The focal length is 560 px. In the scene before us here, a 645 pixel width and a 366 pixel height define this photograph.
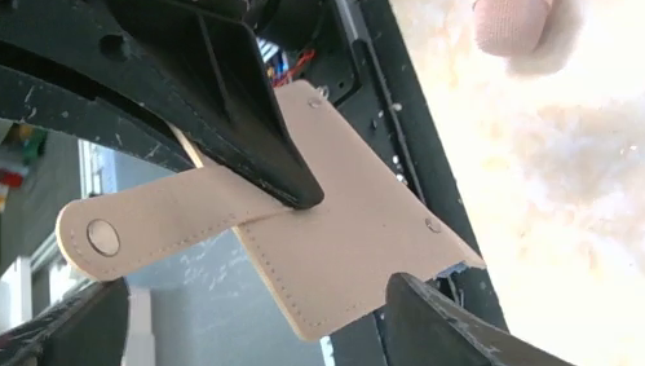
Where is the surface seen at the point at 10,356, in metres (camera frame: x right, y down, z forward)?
(-0.050, 0.028, 0.083)

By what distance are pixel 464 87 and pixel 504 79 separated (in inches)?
1.26

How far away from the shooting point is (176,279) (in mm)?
662

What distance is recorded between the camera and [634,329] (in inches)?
12.95

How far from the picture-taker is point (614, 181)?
35.1 cm

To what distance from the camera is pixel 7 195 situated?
4.003m

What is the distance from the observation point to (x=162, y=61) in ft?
0.605

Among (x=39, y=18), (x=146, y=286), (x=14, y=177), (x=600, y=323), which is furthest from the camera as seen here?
(x=14, y=177)

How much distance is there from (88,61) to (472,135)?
31.5 centimetres

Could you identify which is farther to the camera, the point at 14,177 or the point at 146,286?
the point at 14,177

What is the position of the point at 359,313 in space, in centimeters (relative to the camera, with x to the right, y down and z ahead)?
(1.1, 4.0, 16.9)

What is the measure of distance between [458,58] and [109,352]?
37.7 centimetres

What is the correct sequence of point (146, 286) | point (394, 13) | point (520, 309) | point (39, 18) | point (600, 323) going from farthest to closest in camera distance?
point (146, 286) → point (394, 13) → point (520, 309) → point (600, 323) → point (39, 18)

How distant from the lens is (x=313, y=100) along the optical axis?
0.237 m

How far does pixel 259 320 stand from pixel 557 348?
286mm

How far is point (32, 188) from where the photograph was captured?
3.586 metres

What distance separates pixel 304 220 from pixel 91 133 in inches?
3.01

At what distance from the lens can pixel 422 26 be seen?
472 mm

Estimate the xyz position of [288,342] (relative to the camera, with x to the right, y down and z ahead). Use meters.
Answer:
(-0.032, 0.148, 0.514)

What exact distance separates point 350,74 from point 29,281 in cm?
76.7

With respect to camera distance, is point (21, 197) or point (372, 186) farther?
point (21, 197)

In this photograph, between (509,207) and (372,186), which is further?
(509,207)

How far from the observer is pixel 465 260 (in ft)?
0.680
